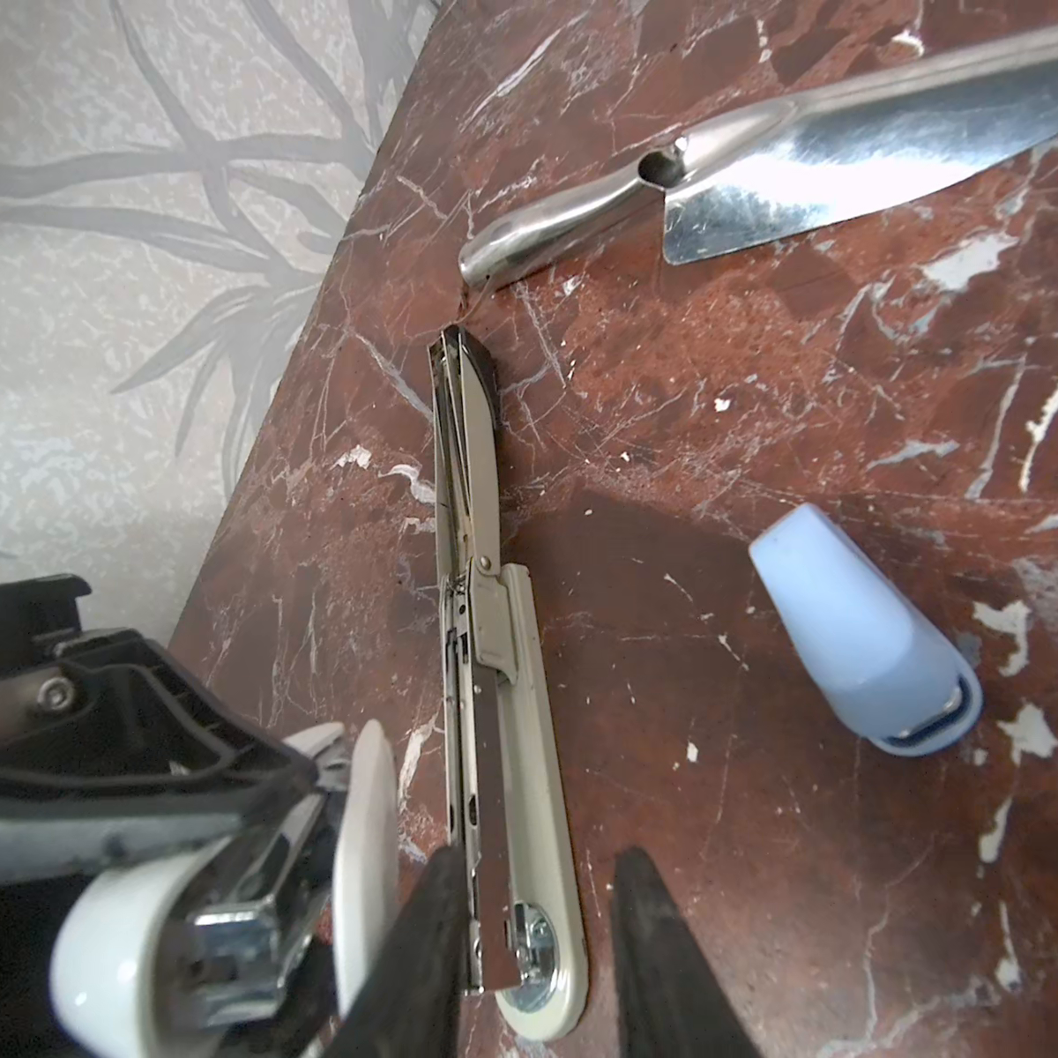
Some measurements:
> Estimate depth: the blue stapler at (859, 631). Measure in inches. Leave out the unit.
5.1
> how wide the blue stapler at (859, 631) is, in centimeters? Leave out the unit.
2.6
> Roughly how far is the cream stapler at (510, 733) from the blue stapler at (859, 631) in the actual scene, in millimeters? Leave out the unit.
134
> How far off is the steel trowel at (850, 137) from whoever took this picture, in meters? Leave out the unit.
0.198
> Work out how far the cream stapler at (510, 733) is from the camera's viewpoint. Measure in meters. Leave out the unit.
0.226
